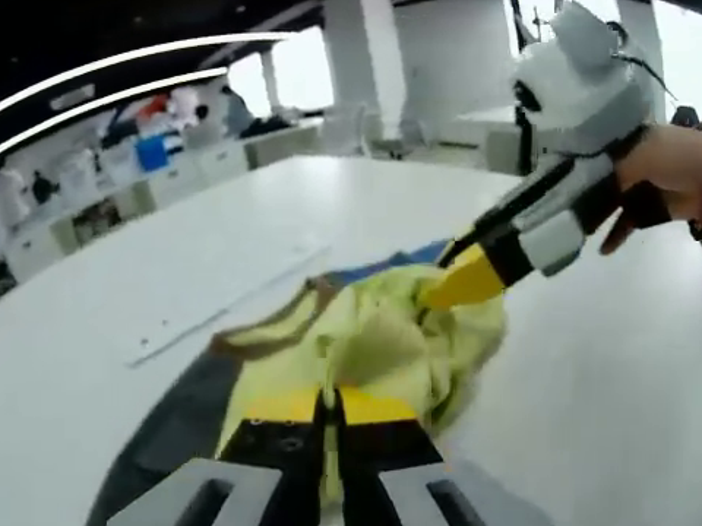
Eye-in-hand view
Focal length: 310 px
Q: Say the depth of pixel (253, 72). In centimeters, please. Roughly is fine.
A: approx. 515 centimeters
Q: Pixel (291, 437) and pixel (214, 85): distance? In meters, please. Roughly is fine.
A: approx. 6.81 meters
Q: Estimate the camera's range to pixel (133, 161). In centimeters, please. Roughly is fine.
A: approx. 170 centimeters
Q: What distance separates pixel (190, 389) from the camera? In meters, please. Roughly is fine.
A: approx. 0.22 meters
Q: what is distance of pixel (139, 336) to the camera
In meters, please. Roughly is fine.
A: approx. 0.28 meters
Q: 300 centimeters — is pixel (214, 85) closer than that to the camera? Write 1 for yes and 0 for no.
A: 0
